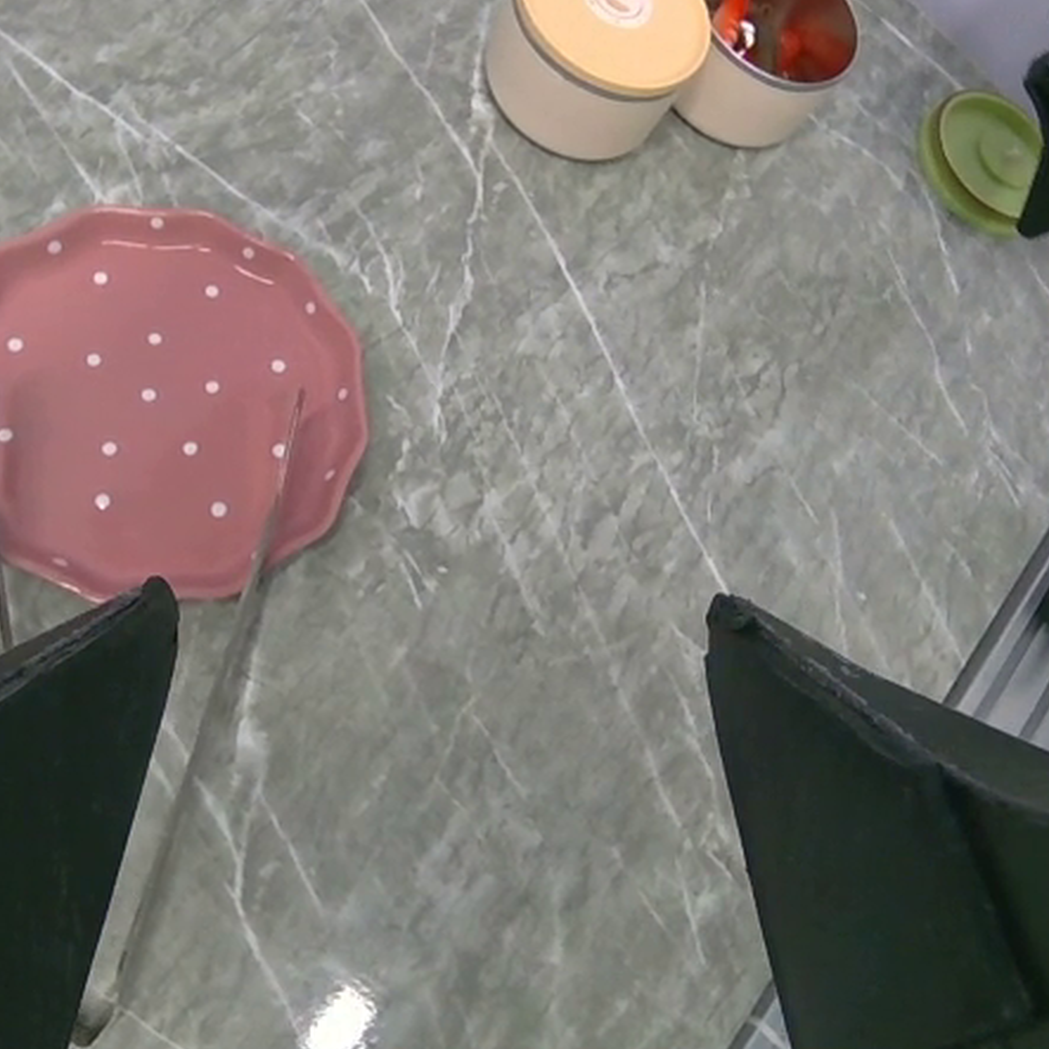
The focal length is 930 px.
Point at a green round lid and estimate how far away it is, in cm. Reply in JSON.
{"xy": [960, 202], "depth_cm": 63.5}
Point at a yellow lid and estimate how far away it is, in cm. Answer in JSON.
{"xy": [607, 1], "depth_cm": 51.3}
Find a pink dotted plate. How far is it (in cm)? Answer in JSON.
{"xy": [150, 342], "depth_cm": 44.1}
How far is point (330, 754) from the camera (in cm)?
42.0
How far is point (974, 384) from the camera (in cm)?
60.0
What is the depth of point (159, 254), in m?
0.45
